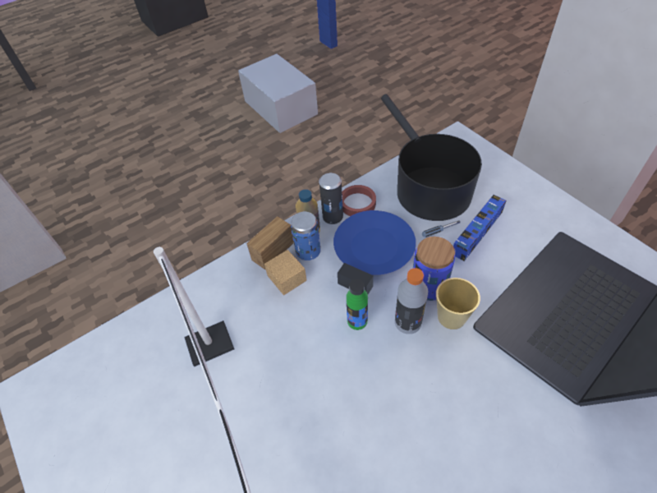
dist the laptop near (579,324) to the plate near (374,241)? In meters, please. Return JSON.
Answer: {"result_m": 0.475}
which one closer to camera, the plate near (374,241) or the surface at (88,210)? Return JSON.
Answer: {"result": "plate near (374,241)"}
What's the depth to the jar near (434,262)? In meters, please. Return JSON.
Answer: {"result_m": 0.962}
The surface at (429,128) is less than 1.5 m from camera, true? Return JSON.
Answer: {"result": false}
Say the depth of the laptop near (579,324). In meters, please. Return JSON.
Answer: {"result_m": 0.994}
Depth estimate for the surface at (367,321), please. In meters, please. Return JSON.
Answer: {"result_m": 1.033}
